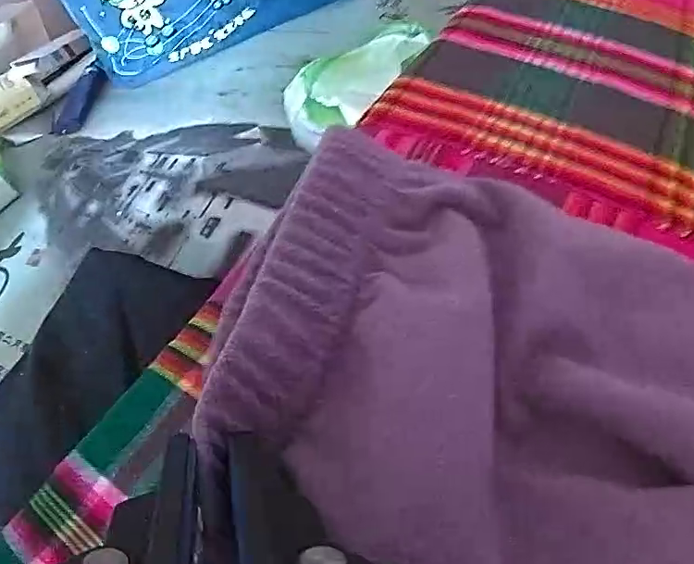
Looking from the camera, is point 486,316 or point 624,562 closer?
point 624,562

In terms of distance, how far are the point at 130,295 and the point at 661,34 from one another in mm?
320

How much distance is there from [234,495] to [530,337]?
84 mm

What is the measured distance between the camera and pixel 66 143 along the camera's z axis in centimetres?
49.8

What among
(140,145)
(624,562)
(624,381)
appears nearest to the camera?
(624,562)

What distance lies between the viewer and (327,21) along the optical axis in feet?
1.74

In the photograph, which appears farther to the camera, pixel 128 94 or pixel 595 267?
pixel 128 94

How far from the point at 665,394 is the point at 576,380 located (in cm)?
2.6

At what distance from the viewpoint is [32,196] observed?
1.497 ft

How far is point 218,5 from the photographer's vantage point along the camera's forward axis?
48.8cm

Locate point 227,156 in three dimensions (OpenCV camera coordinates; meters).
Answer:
(-0.091, -0.098, 0.427)

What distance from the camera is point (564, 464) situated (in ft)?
0.40

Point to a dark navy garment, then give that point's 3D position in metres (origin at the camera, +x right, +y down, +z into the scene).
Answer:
(79, 374), at (-0.146, 0.051, 0.285)

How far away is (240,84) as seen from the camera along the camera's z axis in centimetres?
48.8

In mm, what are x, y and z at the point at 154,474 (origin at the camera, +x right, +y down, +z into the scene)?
(-55, 57, 153)

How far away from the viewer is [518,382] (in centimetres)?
13.2

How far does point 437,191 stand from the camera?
6.19 inches

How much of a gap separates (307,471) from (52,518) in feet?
0.30

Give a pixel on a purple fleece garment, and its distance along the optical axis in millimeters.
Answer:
(587, 439), 123 millimeters
